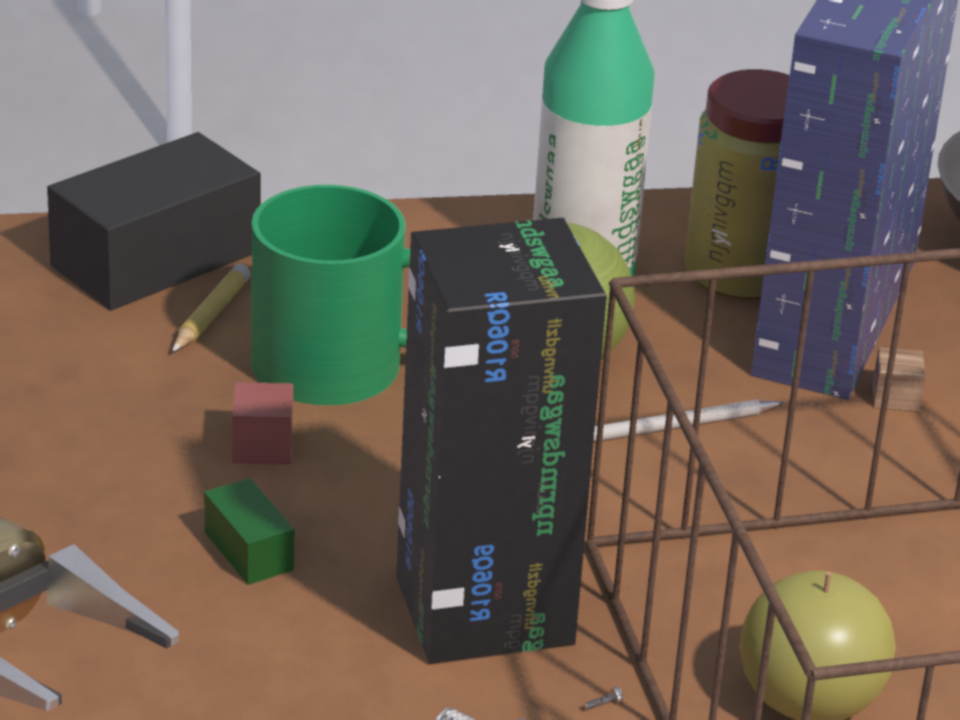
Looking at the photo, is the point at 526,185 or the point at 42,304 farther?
the point at 526,185

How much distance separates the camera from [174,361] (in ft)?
4.768

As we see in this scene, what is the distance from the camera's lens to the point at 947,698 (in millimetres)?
1258

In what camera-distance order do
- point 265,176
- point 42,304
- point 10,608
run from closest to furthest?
1. point 10,608
2. point 42,304
3. point 265,176

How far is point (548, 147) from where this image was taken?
148.4 centimetres

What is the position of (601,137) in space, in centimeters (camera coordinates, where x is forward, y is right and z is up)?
(146.5, 6.5, 11.9)

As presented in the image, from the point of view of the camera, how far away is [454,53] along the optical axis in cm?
338.1

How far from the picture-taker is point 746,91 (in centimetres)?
149.1

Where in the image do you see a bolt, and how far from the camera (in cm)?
[612, 696], 124.0 cm

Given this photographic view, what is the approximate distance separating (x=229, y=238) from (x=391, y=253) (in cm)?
16.1

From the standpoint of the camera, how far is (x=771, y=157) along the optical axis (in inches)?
58.05

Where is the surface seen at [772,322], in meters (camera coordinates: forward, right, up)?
(1.446, 0.154, 0.020)

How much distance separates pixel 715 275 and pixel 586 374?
10.6 centimetres

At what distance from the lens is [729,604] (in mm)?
1126

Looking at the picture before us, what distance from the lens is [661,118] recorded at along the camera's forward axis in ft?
10.727

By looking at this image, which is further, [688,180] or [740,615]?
[688,180]

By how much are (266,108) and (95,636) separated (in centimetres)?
202.4

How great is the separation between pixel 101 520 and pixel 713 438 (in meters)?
0.318
